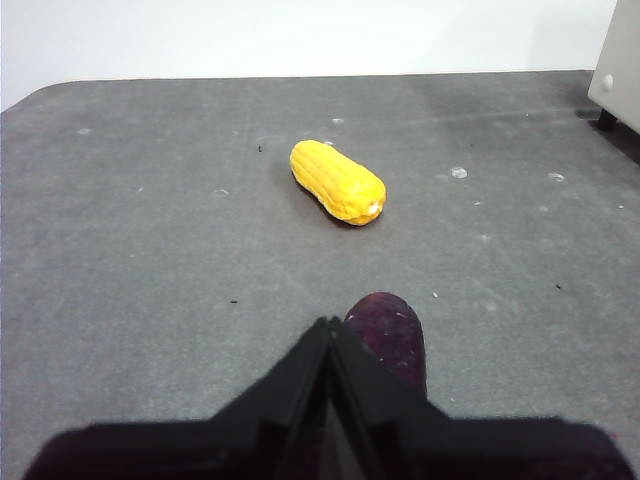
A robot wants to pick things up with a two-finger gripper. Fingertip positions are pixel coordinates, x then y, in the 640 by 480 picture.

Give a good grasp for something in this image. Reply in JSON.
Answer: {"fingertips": [[307, 205], [388, 199]]}

